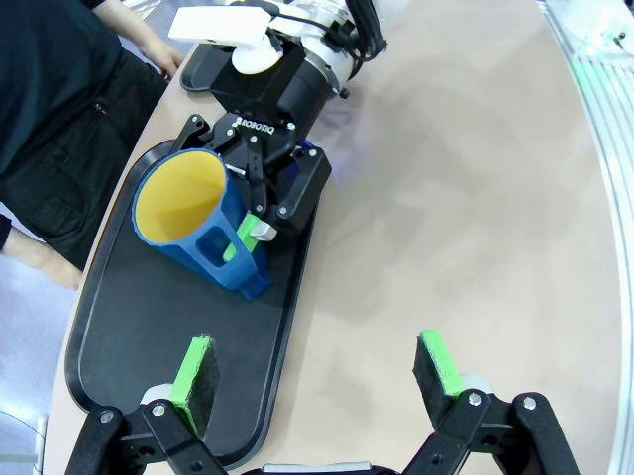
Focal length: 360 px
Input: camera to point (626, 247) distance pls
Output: 38.2 cm
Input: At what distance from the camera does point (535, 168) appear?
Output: 31.4 cm
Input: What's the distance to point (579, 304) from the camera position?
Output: 25.5 cm
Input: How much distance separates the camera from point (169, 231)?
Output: 26.9 cm
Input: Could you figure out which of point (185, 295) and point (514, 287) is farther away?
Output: point (185, 295)
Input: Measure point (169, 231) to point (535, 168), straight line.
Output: 34.9 cm
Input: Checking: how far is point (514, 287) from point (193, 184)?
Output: 28.3 cm
